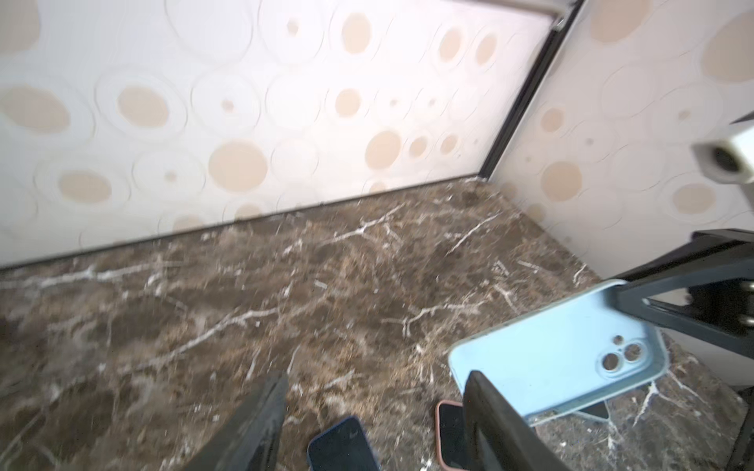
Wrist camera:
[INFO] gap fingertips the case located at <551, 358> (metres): 0.19
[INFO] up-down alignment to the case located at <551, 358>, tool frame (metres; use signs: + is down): 0.09
